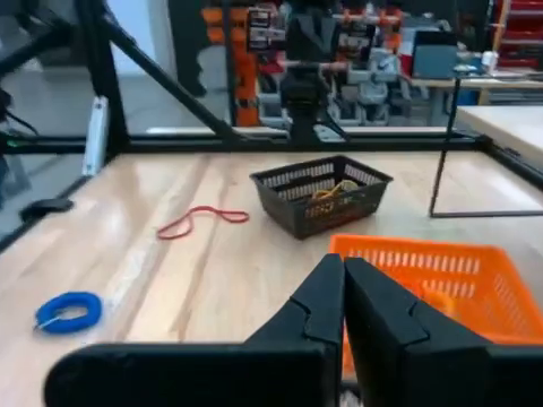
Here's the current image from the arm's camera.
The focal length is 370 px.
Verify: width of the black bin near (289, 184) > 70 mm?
yes

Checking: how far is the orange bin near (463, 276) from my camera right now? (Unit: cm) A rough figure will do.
The depth is 33 cm.

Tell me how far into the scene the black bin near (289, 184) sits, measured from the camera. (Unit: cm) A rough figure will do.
51 cm from the camera.

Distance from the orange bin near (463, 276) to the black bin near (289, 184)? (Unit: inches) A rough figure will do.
About 10 in.

